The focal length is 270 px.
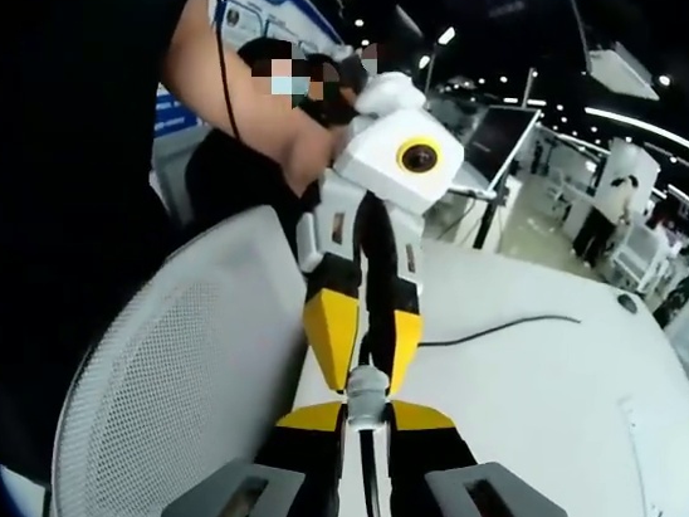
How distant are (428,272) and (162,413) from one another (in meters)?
0.48

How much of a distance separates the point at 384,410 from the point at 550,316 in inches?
20.59

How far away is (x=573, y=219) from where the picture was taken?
2705mm

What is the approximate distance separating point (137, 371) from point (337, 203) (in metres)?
0.20

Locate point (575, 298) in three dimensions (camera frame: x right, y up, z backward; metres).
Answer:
(0.596, -0.095, -0.489)

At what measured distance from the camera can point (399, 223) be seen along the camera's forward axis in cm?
17.3

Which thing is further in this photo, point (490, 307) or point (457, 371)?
point (490, 307)

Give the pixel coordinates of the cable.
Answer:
(370, 482)

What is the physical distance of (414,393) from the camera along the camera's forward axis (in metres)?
0.28

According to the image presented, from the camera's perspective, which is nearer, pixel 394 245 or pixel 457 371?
pixel 394 245

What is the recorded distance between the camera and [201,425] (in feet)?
0.60

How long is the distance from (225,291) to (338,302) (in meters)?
0.18

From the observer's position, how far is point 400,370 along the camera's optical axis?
0.13 metres

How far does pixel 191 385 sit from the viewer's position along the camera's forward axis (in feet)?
0.63

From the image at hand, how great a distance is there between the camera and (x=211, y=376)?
0.22 meters

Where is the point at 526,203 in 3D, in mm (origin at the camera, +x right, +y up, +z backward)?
(3142, 1015, -3781)

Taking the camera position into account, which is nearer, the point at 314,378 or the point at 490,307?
the point at 314,378

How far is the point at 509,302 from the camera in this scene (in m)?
0.45
